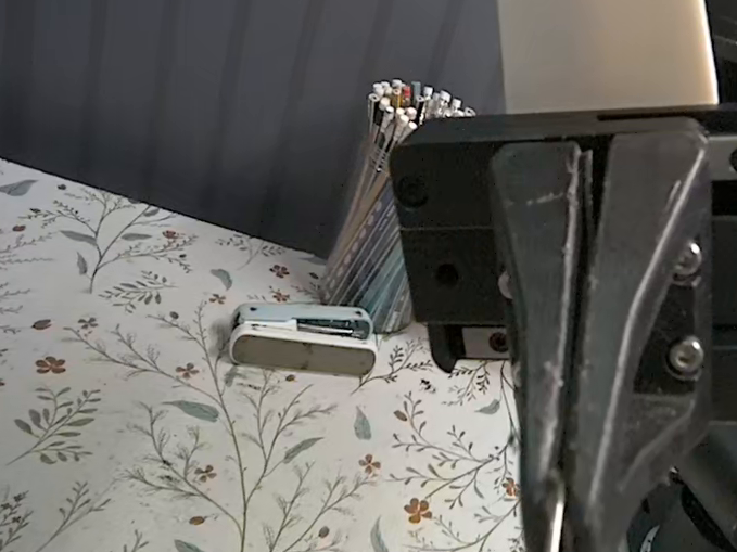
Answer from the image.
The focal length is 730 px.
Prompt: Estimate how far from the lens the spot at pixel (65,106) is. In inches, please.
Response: 29.1 in

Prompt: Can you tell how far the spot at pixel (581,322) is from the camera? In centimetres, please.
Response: 12.3 cm

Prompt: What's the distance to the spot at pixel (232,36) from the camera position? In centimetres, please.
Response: 67.9 cm

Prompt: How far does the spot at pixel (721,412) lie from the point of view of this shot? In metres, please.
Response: 0.166 m

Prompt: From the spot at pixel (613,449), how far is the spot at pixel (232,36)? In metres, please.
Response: 0.630 m

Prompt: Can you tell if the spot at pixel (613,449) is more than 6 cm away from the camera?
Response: yes

